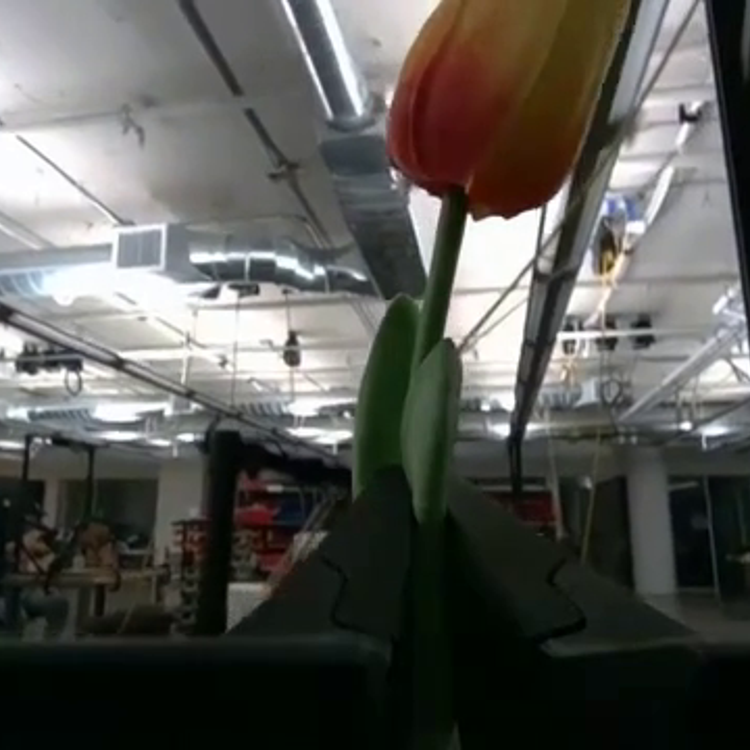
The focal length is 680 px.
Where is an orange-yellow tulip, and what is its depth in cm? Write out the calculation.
Position in the image: (507, 63)
Edge pixels: (408, 58), (588, 122)
Size in the image = sqrt((588 - 408)^2 + (122 - 58)^2) = 191 px
Real size: about 2.9 cm
Distance = focal length * real size / size in the image = 680 * 2.9 / 191 = 10.3 cm
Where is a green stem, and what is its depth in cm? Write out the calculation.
Position in the image: (451, 221)
Edge pixels: (424, 359), (458, 189)
Size in the image = sqrt((458 - 424)^2 + (359 - 189)^2) = 173 px
Real size: about 2.7 cm
Distance = focal length * real size / size in the image = 680 * 2.7 / 173 = 10.6 cm
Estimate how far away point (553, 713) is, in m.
0.05
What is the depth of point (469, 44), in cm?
9.7
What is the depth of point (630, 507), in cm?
442.5
